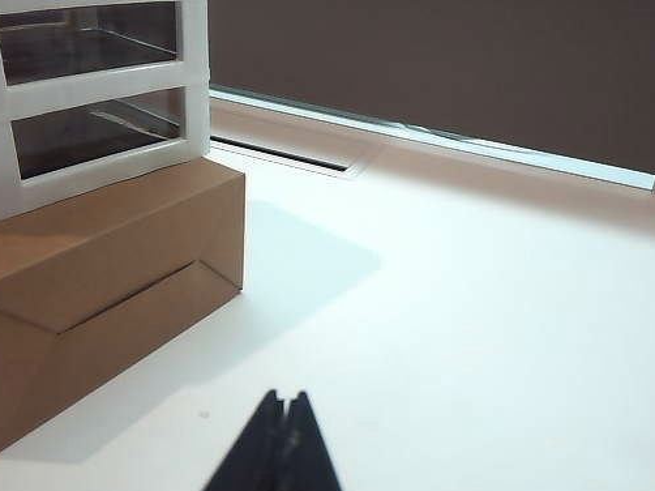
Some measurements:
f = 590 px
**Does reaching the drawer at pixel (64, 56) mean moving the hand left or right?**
left

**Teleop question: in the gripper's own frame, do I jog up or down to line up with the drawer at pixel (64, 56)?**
down

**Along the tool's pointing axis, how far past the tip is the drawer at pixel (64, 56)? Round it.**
22 cm

